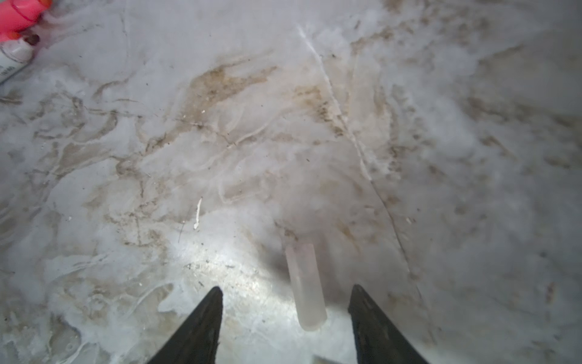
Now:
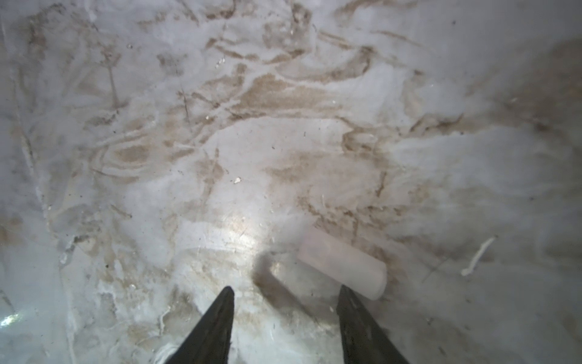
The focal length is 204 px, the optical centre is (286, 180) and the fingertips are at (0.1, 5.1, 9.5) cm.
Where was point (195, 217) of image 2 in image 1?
[52, 255]
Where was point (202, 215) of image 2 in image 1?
[55, 251]
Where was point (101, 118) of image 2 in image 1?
out of view
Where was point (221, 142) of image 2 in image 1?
[55, 196]
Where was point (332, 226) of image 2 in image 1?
[125, 226]
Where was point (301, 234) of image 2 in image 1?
[112, 239]
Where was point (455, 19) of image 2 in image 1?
[147, 82]
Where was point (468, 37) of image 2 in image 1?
[155, 90]
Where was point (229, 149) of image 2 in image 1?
[60, 199]
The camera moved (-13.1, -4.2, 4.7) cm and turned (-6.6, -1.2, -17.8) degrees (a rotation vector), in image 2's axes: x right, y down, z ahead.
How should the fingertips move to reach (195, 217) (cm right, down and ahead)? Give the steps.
Same point in image 1: (52, 255)
Lens distortion: small
With the camera's turn undone = (52, 255) rotated by (6.6, 1.2, 17.8) degrees = (57, 158)
Parallax in x = 57 - 195 = -138 px
Pixels from centre = 57 - 286 = -229 px
Depth = (focal length · move right - pixels from centre · move ahead) / parallax = (204 · (-13.1) - (-229) · 4.7) / (-138) = (-2672.4 - (-1076.3)) / (-138) = -1596.1 / (-138) = 11.6 cm
Right of the camera ≈ -5.1 cm
Down from the camera ≈ 1.9 cm
From the fingertips = (right, down, depth) - fingertips = (-5.1, 1.9, 11.6) - (0.1, 5.1, 9.5) = (-5.2, -3.2, 2.1) cm
Between the fingers? no
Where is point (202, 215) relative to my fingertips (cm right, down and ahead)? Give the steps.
Same point in image 1: (55, 251)
Lens distortion: small
With the camera's turn undone = (55, 251) rotated by (6.6, 1.2, 17.8) degrees = (61, 155)
Parallax in x = 61 - 202 = -141 px
Pixels from centre = 61 - 286 = -225 px
Depth = (focal length · move right - pixels from centre · move ahead) / parallax = (204 · (-13.1) - (-225) · 4.7) / (-141) = (-2672.4 - (-1057.5)) / (-141) = -1614.9 / (-141) = 11.5 cm
Right of the camera ≈ -4.7 cm
Down from the camera ≈ 1.8 cm
From the fingertips = (right, down, depth) - fingertips = (-4.7, 1.8, 11.5) - (0.1, 5.1, 9.5) = (-4.8, -3.3, 2.0) cm
Between the fingers? no
